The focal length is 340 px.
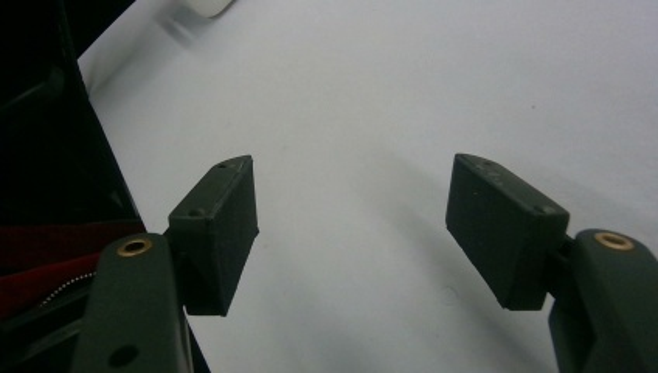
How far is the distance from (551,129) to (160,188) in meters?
0.243

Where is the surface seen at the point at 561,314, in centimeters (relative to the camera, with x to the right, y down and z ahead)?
(4.9, 2.7, 7.1)

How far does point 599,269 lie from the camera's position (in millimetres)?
60

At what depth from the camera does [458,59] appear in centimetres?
17.9

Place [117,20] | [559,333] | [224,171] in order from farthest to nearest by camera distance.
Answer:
[117,20]
[224,171]
[559,333]

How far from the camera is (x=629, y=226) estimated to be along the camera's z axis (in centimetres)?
11.3

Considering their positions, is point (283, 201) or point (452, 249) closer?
point (452, 249)

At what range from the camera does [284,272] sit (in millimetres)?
166

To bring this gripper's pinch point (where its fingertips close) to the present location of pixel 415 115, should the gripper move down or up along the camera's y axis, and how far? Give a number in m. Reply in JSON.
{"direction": "up", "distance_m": 0.043}

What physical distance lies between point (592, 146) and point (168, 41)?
391 millimetres

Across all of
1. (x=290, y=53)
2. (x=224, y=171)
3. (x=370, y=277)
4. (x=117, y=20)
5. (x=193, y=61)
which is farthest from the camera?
(x=117, y=20)

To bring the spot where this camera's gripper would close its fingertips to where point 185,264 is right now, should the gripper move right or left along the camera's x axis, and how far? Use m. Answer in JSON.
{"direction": "left", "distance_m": 0.040}

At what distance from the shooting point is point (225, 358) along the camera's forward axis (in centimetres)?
15.9

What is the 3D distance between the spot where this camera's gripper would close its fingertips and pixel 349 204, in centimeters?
5.5

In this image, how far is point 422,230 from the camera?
14.5 centimetres

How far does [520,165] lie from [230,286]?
12.3 centimetres

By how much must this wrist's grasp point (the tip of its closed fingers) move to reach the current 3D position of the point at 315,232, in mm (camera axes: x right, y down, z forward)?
(-15, 16, 57)

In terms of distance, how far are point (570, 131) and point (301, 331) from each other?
5.53 inches

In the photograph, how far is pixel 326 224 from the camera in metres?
0.168

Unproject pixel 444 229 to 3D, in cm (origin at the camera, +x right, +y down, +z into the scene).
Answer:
(4.9, 1.8, 14.1)

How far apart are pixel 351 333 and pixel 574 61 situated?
0.154 meters

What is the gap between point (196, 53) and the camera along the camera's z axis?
1.057 feet

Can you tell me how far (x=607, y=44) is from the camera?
0.480 feet

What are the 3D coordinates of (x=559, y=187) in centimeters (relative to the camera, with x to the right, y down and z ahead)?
(8.9, 0.0, 12.8)

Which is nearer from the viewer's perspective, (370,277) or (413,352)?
(413,352)

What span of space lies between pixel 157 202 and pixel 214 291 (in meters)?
0.191

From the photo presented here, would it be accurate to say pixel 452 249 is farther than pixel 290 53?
No
